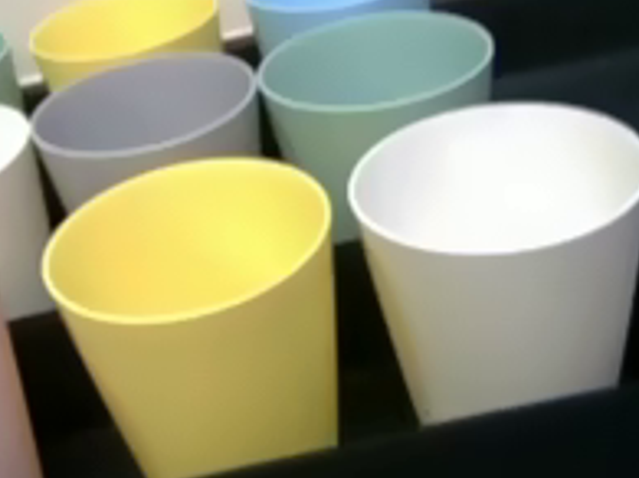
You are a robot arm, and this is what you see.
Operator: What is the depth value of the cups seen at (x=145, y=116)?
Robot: around 378 millimetres
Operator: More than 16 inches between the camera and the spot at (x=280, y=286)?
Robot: no
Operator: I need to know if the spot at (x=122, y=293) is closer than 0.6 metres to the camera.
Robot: yes
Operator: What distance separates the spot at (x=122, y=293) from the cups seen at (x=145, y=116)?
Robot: around 108 millimetres
